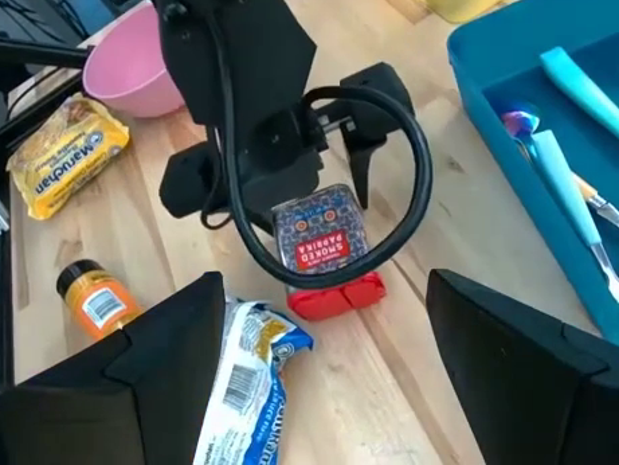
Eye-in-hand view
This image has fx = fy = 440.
Would a rightward motion of the gripper carry it away from the pale blue utensil handle at (567, 74)?
a: No
b: Yes
Answer: a
Will the fingertips go beyond the pale blue utensil handle at (567, 74) if the gripper is pushed forward 0.6 m?
a: Yes
b: No
Answer: a
